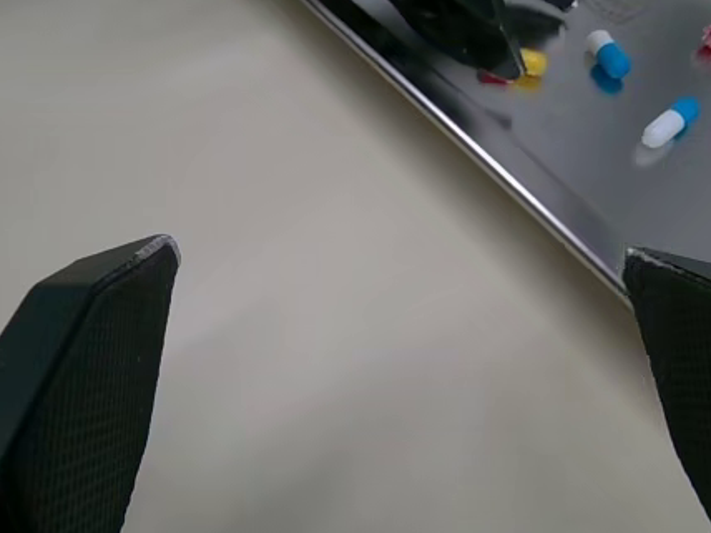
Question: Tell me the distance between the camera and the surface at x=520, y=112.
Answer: 19.1 cm

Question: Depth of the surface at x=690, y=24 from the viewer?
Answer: 21.9 cm

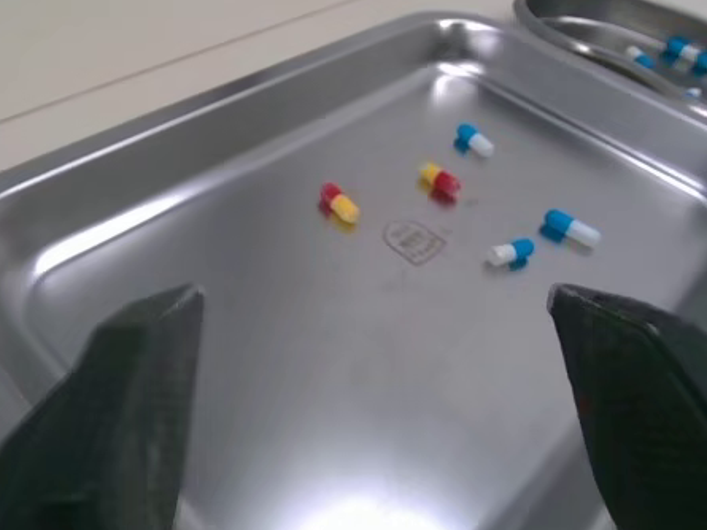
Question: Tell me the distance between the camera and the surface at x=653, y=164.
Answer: 30.1 cm

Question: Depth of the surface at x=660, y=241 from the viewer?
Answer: 26.4 cm

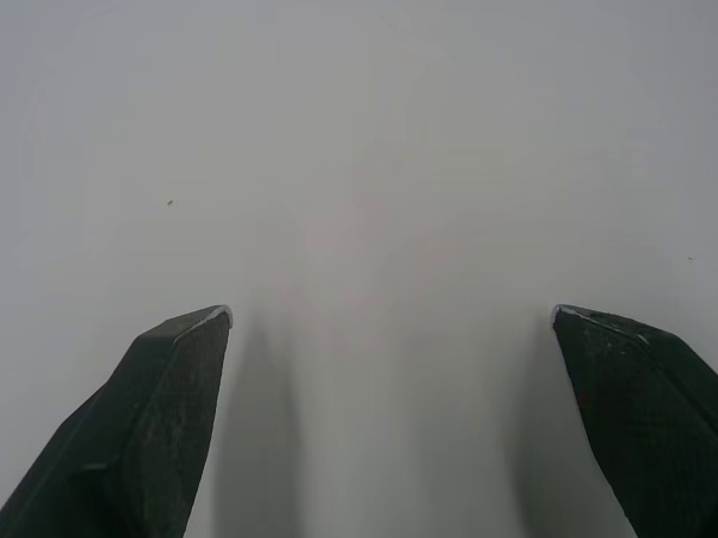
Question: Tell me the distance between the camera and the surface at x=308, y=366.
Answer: 11.6 cm

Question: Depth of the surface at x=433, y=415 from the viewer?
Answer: 10.7 cm

